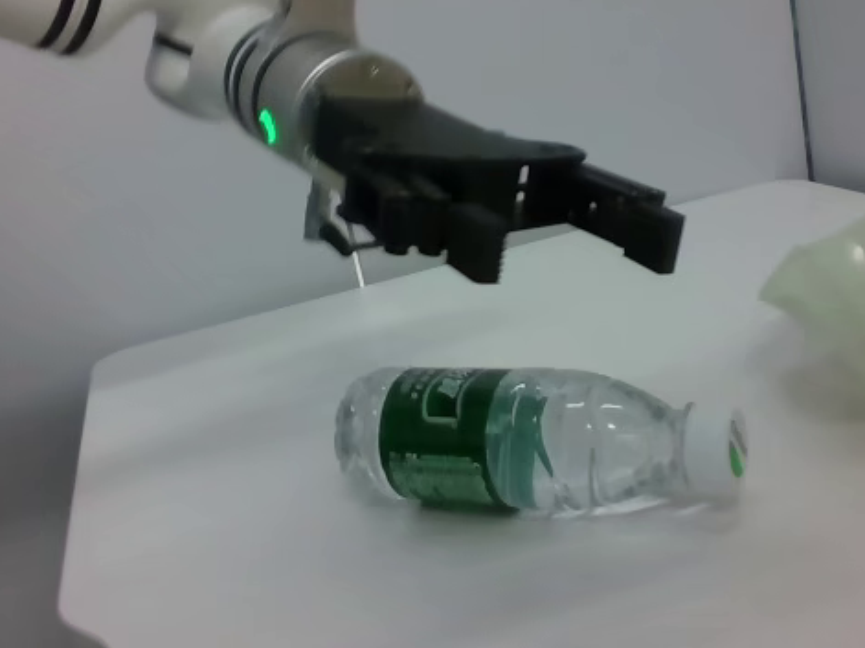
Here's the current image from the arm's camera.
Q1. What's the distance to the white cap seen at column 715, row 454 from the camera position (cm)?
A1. Roughly 42.3 centimetres

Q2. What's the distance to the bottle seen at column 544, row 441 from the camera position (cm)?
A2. Roughly 44.7 centimetres

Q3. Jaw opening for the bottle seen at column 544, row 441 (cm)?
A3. Roughly 5.9 centimetres

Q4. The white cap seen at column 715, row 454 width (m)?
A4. Roughly 0.024 metres

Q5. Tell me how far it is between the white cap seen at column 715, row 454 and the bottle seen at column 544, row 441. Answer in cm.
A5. Roughly 6.7 centimetres

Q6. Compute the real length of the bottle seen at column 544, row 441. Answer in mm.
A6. Roughly 182 millimetres

